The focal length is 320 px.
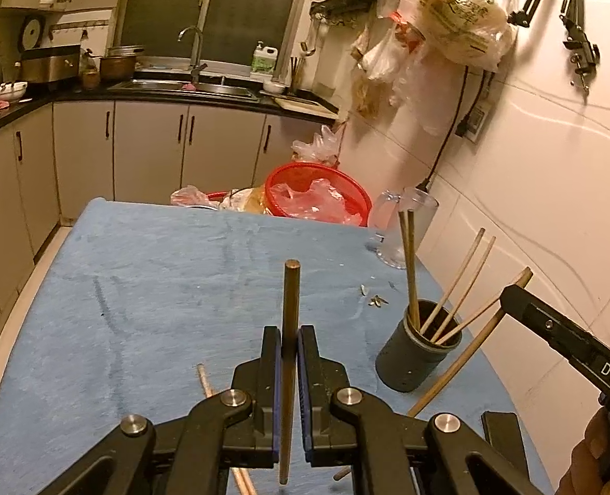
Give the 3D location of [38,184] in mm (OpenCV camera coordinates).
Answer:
(-1248, -308, 1086)

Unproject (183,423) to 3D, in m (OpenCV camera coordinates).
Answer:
(-0.031, 0.046, 0.069)

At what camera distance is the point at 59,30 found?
1.159m

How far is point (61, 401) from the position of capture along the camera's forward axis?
22.6 centimetres

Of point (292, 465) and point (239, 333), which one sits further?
point (239, 333)

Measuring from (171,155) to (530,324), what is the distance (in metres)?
1.557

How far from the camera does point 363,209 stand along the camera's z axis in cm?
98.7

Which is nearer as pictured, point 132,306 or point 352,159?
point 132,306

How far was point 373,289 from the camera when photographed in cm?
54.6

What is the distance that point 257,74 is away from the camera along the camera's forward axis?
175.4 cm

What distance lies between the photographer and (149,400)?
272mm

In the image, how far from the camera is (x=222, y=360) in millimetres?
346

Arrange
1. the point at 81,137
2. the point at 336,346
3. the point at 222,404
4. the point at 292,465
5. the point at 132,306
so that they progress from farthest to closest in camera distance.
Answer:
the point at 81,137 > the point at 336,346 > the point at 132,306 > the point at 292,465 > the point at 222,404

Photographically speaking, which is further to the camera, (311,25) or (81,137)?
(311,25)

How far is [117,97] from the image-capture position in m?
1.163

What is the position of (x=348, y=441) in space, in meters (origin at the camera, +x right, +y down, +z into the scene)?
(0.011, 0.047, 0.066)

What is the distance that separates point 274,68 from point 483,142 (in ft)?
5.200

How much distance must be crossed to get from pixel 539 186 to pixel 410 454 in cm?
62.6

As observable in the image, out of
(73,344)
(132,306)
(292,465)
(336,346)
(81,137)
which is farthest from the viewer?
(81,137)

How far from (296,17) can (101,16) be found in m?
1.214

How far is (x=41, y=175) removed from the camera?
1108 mm

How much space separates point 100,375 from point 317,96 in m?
1.760

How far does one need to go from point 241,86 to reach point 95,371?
176.7 cm
